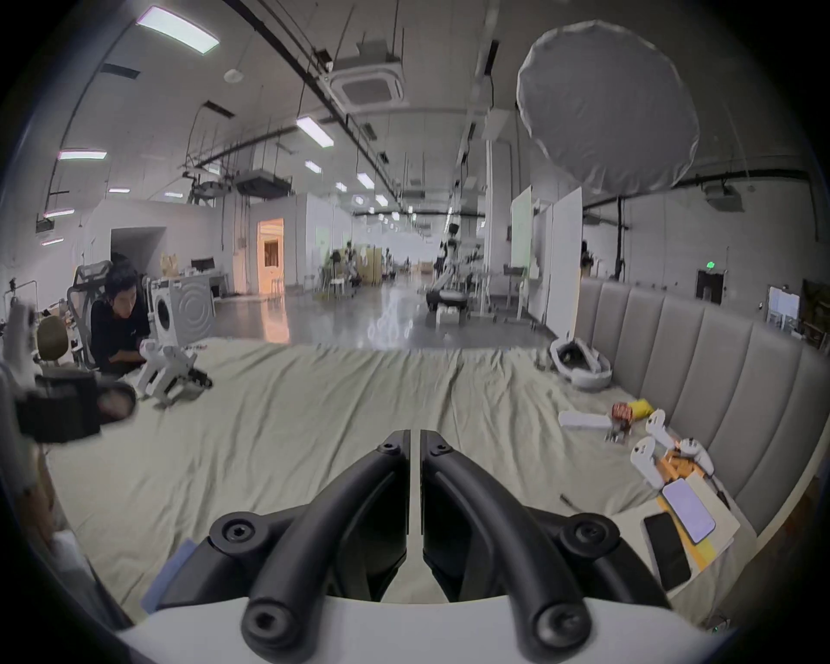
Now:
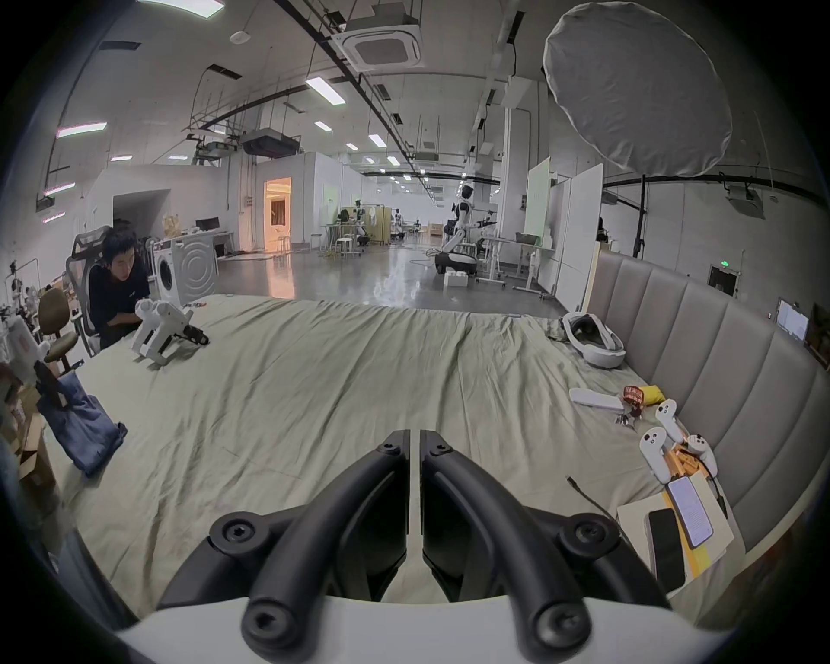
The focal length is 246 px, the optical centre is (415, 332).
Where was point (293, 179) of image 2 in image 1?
[285, 220]
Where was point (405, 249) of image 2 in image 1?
[397, 288]
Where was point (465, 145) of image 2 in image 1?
[450, 180]
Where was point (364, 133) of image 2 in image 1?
[353, 174]
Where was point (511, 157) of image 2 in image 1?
[494, 189]
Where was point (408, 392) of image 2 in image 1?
[406, 429]
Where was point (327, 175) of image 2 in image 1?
[318, 217]
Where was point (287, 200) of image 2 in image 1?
[280, 241]
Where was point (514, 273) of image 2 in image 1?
[504, 305]
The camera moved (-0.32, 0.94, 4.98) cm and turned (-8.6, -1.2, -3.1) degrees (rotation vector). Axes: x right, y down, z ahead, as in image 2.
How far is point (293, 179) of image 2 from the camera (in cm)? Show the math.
Same point in image 1: (285, 220)
Lens distortion: too large to triangulate
Estimated depth: about 559.9 cm
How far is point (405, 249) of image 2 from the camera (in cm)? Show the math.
Same point in image 1: (397, 288)
Lens distortion: small
Corrected for the turn = (397, 288) rotated by (8.6, 1.2, 3.1) degrees = (405, 248)
Parallax in y = 248 - 249 = -1 px, too small to triangulate
Estimated depth: about 617.5 cm
